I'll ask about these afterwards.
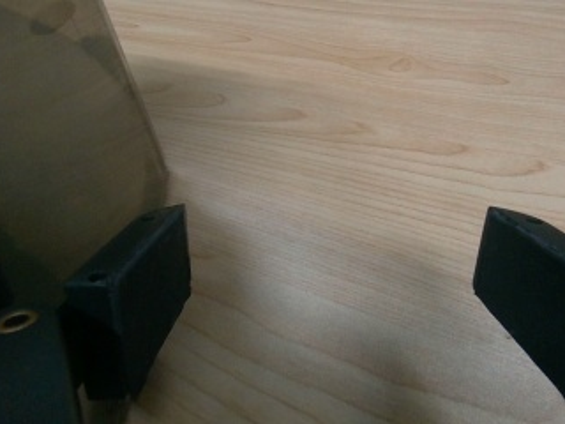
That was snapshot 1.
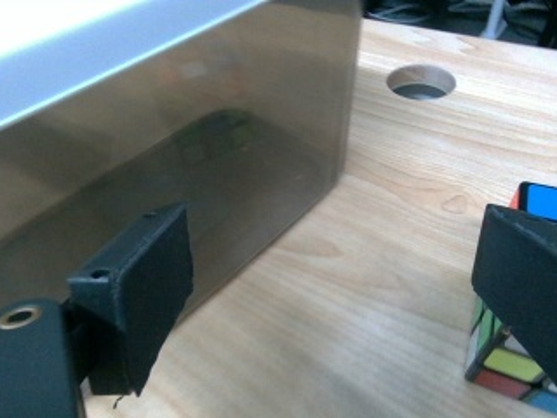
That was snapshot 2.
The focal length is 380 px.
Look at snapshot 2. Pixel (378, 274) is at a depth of 0.175 m.
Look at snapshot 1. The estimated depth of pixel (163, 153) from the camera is 0.204 m.
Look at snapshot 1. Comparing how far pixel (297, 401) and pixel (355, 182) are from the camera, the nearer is pixel (297, 401).
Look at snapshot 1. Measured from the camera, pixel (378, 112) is 0.201 m away.
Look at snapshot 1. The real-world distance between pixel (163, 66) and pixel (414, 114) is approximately 0.165 m.
